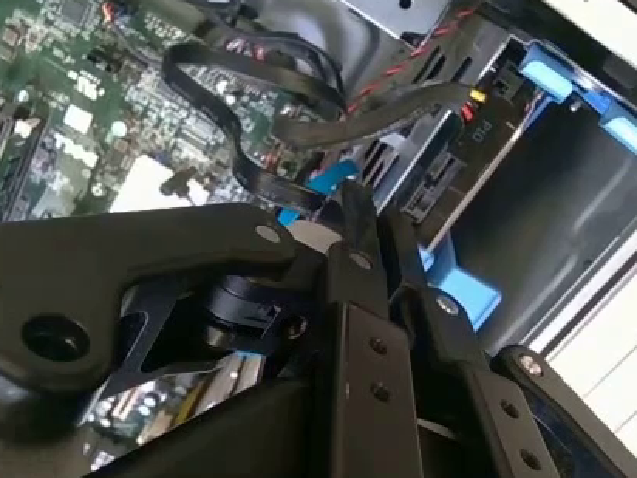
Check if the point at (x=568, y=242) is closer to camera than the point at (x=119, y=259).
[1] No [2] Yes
1
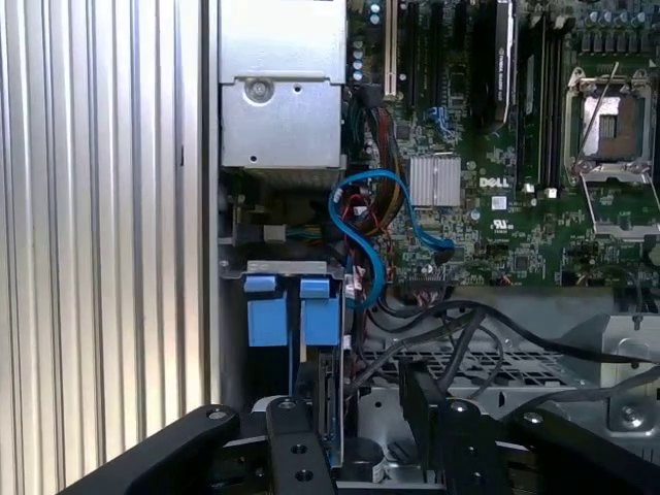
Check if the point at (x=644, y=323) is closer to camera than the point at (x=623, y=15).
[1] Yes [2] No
1
